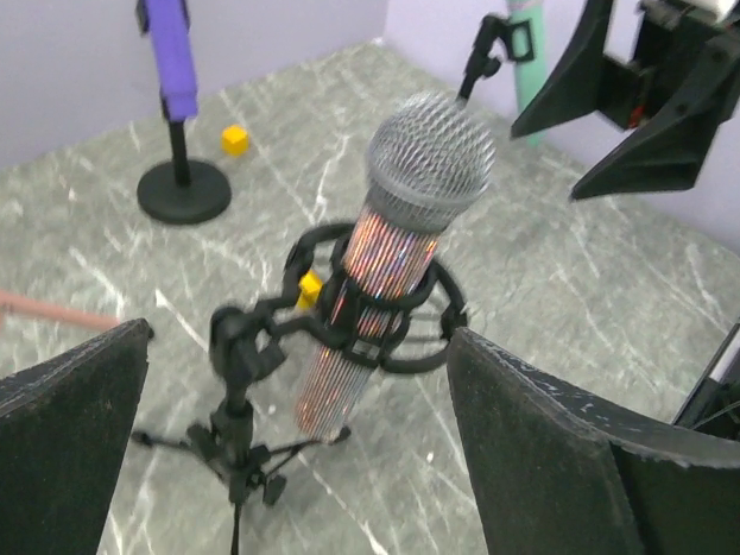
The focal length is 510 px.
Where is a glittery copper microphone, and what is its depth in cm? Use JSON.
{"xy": [432, 144], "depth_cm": 20.0}
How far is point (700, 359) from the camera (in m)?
0.54
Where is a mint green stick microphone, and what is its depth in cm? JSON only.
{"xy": [520, 11], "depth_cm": 55.9}
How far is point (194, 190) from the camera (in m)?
0.60
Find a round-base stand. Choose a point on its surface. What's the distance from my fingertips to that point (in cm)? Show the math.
Where the fingertips would meet: pixel (297, 333), depth ≈ 14.9 cm
Round-base stand: pixel (181, 205), depth ≈ 58.8 cm
Ahead = object depth - fingertip depth = 58.8 - 14.9 = 43.9 cm
Right of the fingertips ≈ -15.1 cm
Down from the fingertips ≈ -9.5 cm
Distance = sqrt(ahead^2 + right^2 + down^2) = sqrt(43.9^2 + (-15.1)^2 + (-9.5)^2) = 47.4 cm
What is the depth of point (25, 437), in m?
0.09
